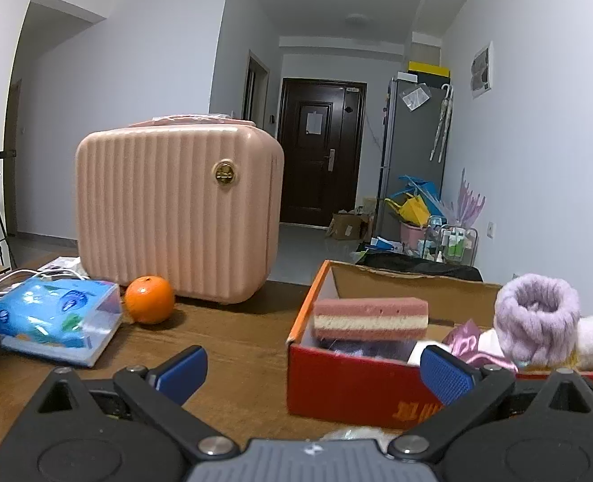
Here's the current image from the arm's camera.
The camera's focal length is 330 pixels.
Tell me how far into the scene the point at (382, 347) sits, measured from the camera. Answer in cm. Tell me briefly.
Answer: Roughly 27.0 cm.
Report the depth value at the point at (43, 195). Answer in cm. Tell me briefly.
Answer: Around 294.2 cm.
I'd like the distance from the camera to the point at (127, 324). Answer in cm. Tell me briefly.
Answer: 36.7 cm from the camera.
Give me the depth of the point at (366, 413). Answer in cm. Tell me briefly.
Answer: Estimated at 23.3 cm.
